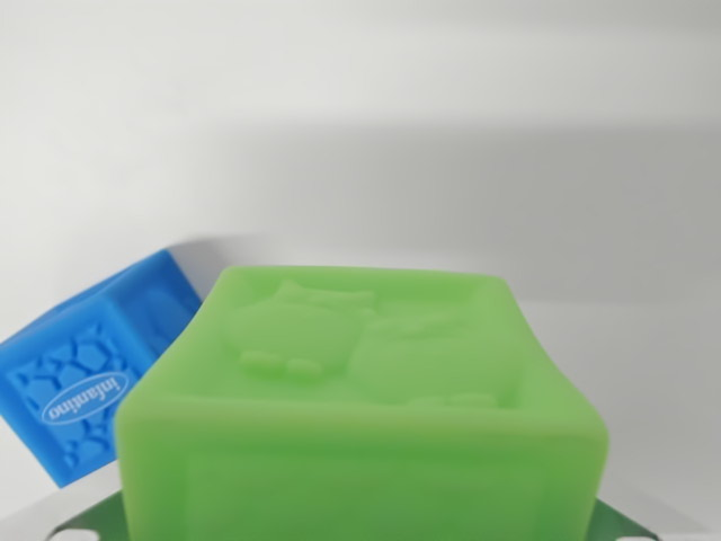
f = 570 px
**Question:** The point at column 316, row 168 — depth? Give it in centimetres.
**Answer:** 20.8 cm

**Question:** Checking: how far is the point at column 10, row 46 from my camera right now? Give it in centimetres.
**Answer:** 19.7 cm

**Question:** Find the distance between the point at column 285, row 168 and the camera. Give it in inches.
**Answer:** 8.2 in

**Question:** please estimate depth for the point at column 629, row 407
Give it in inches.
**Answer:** 9.3 in

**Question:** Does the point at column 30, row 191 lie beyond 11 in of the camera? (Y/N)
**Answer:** N

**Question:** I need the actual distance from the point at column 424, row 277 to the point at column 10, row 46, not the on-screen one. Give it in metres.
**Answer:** 0.182 m

